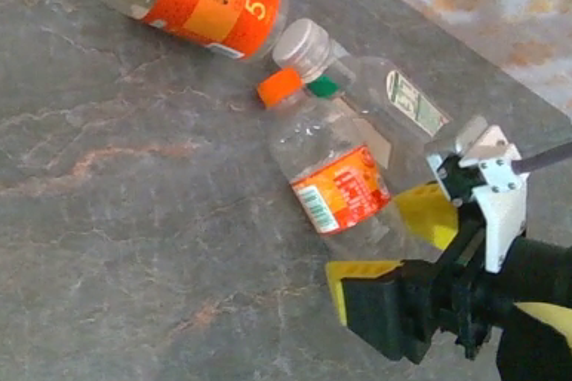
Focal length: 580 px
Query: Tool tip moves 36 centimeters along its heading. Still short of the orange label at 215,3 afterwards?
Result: no
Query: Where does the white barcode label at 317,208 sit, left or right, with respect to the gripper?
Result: right
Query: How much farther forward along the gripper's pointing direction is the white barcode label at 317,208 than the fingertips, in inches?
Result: 10.0 inches
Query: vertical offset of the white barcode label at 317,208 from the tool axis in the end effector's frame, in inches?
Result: down by 5.8 inches
